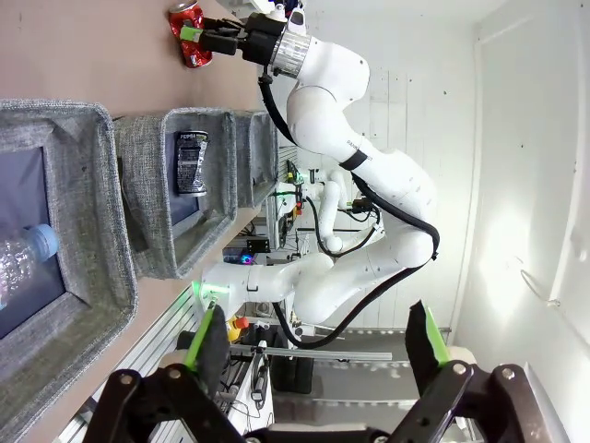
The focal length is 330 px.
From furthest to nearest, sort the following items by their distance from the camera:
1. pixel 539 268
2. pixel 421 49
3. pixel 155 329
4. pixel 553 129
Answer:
1. pixel 421 49
2. pixel 539 268
3. pixel 553 129
4. pixel 155 329

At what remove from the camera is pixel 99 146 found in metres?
0.277

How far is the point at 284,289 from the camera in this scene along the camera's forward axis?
37.58 inches

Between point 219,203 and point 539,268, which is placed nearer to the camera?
point 219,203

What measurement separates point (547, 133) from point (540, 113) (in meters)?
0.170

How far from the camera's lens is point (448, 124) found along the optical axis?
119.00 inches

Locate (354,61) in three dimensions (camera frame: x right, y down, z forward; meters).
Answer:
(0.095, -0.276, 0.508)

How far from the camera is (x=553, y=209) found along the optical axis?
180.3 cm

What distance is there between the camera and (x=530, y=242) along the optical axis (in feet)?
6.958

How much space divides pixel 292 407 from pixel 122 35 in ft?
10.859

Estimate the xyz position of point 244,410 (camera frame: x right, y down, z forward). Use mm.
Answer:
(-179, 619, 1000)

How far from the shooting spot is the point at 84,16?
0.911 ft

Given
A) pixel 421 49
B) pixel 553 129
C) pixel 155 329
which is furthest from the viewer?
pixel 421 49

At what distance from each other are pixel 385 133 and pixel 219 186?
2822 millimetres

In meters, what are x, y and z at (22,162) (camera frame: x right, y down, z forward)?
(-0.257, -0.059, 0.232)

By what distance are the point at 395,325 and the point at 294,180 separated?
2545mm

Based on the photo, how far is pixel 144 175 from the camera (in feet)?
1.166

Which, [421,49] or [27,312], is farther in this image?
[421,49]

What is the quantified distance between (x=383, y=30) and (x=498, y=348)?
3221 millimetres

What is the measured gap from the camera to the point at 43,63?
0.785 feet

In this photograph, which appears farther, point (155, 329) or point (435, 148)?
point (435, 148)

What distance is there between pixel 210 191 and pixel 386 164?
1.128ft

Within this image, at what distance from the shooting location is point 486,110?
2.741m
